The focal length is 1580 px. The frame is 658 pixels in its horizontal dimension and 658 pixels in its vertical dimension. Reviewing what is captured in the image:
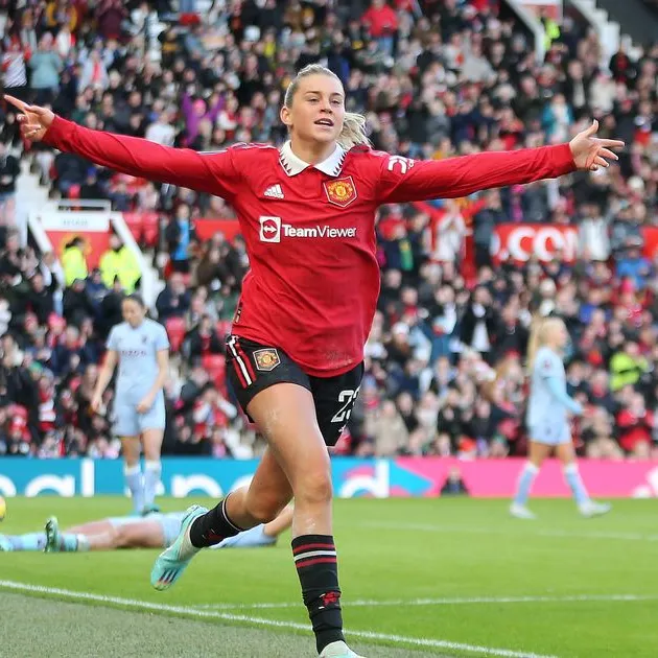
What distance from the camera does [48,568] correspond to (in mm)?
10773

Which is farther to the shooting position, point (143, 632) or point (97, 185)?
point (97, 185)

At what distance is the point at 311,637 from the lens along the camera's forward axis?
7.54 meters

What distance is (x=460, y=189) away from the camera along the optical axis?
6.84 m

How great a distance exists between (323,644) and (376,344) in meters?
17.1

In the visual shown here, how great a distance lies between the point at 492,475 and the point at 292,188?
51.1 feet

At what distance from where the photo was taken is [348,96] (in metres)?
26.7

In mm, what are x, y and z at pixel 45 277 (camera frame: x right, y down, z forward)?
(-3941, -719, 21938)

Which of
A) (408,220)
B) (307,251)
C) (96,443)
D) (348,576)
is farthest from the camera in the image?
(408,220)

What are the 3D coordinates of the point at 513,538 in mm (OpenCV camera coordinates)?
(1697, 1928, 14531)

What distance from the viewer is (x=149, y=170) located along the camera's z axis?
6.86 meters

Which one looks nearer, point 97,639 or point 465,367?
point 97,639

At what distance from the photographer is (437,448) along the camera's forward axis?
22.5m

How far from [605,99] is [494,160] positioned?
23375mm

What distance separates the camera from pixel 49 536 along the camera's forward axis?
1116cm

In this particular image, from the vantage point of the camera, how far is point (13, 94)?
78.8 feet

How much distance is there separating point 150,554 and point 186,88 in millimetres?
14612

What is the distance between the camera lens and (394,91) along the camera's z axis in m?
27.2

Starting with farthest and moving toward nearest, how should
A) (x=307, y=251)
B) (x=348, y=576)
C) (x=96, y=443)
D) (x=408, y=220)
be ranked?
(x=408, y=220), (x=96, y=443), (x=348, y=576), (x=307, y=251)

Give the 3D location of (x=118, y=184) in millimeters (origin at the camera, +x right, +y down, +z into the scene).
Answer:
(-3173, -2181, 23797)

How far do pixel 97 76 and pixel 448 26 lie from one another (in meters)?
7.71

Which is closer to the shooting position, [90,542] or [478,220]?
[90,542]

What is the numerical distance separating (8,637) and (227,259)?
51.2ft
